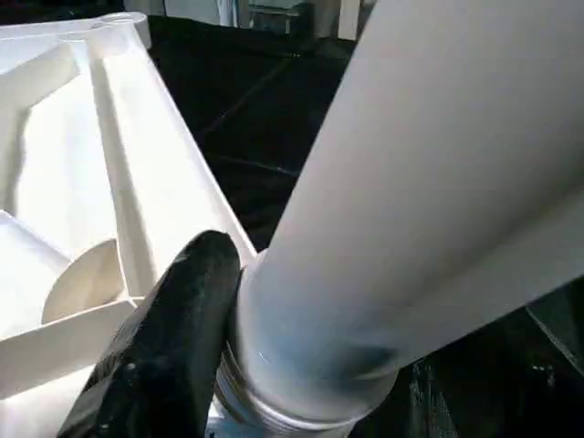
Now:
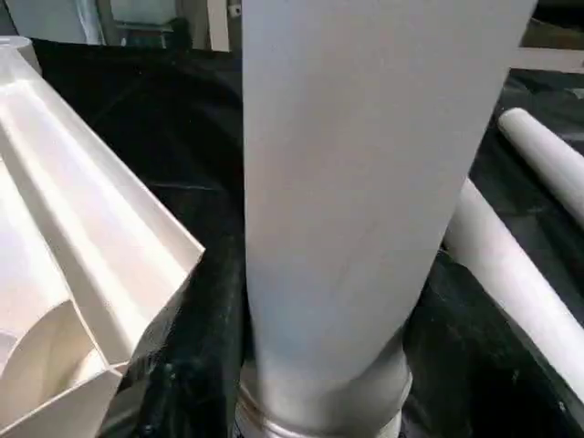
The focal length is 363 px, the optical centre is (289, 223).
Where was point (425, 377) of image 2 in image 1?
on the gripper
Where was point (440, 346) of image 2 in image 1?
on the gripper
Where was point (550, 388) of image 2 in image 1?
on the gripper
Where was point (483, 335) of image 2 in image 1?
on the gripper
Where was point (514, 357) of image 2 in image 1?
on the gripper
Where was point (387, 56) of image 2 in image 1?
out of view
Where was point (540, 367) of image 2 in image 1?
on the gripper
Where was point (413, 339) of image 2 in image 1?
on the gripper
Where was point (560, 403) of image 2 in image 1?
on the gripper
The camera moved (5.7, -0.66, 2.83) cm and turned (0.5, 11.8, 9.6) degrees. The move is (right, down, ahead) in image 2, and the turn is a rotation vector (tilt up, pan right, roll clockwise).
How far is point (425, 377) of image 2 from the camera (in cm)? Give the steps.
Same point in image 1: it moves with the camera, so can't triangulate
Depth by eye: about 7.2 cm
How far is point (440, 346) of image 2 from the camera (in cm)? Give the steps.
Same point in image 1: it moves with the camera, so can't triangulate
Depth by eye: about 6.6 cm
